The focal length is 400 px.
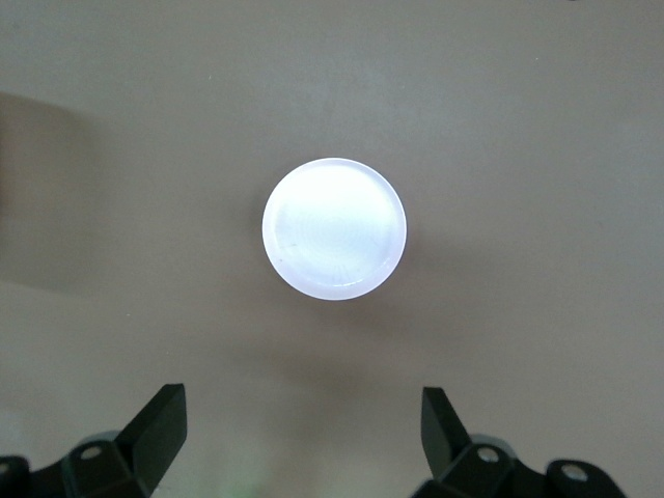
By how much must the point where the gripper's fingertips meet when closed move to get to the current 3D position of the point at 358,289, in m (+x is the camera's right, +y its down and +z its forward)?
(0.043, -0.007, 0.377)

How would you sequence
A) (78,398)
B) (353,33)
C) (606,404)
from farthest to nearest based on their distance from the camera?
(78,398) > (606,404) > (353,33)

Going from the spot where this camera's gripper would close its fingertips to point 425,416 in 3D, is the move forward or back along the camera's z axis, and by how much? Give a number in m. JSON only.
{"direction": "back", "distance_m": 0.020}

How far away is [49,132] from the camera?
529 mm

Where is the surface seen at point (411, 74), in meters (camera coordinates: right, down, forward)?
(0.094, -0.215, 0.488)

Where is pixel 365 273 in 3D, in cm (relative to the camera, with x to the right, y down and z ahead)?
(4.2, 3.1, 54.2)

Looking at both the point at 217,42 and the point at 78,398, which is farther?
the point at 78,398

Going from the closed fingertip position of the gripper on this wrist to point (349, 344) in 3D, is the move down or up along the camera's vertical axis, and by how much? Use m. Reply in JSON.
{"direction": "down", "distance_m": 0.075}

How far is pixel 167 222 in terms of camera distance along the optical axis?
0.549 metres

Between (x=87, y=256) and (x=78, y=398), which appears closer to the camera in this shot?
(x=87, y=256)

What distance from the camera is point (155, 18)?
49.0 centimetres

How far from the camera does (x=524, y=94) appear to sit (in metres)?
0.485

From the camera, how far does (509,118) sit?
0.492 meters

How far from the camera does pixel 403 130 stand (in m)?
0.503

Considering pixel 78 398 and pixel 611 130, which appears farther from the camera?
pixel 78 398

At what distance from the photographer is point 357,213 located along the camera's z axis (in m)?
0.524

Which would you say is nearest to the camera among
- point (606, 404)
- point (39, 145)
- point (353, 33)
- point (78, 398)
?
point (353, 33)

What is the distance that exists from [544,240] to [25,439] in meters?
0.848

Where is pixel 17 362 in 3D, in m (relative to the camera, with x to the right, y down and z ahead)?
(-0.489, 0.173, 0.613)

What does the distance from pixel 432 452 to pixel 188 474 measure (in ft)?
2.137

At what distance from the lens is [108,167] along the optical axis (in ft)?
1.758

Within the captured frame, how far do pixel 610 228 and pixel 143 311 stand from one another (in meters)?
0.649

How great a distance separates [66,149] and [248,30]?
291 mm

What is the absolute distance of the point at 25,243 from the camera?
0.567 meters

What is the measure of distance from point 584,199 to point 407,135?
0.242 metres

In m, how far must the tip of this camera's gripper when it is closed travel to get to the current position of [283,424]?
0.498

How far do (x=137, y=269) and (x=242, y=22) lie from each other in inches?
14.05
